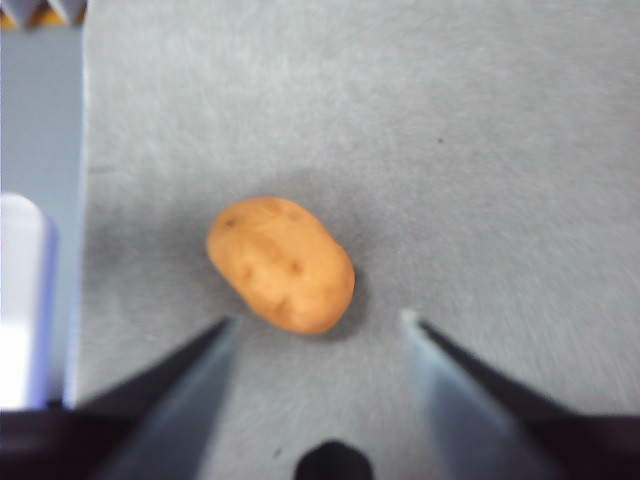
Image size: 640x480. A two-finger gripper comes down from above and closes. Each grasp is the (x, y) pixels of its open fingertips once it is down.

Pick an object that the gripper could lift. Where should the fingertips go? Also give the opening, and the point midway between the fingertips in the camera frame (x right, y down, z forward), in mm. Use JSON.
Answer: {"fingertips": [[227, 313], [335, 222]], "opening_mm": 81, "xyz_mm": [-25, 16, 257]}

